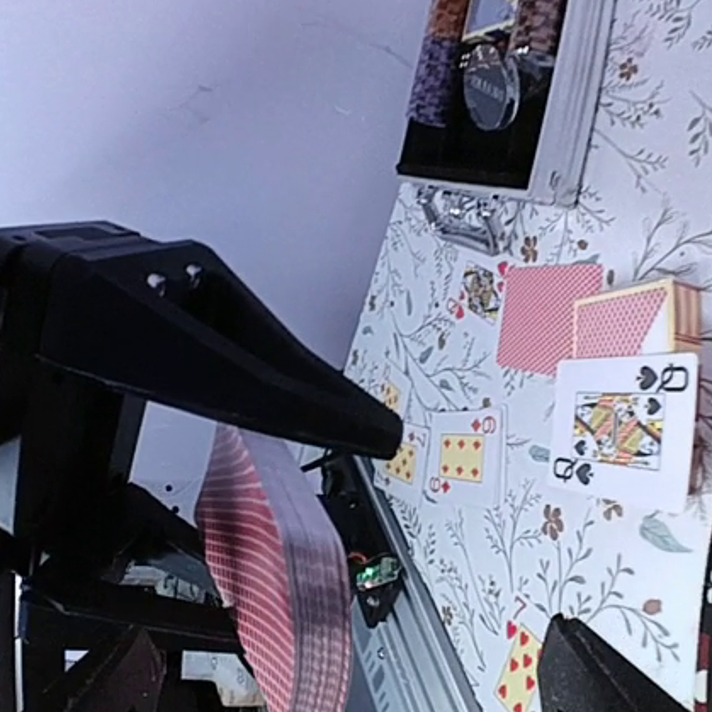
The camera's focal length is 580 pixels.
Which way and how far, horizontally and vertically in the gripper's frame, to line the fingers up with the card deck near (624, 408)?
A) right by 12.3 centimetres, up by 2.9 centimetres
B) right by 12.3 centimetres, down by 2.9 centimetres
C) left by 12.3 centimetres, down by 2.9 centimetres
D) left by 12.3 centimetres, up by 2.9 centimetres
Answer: B
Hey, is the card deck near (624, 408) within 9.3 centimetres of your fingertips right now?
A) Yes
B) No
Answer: B
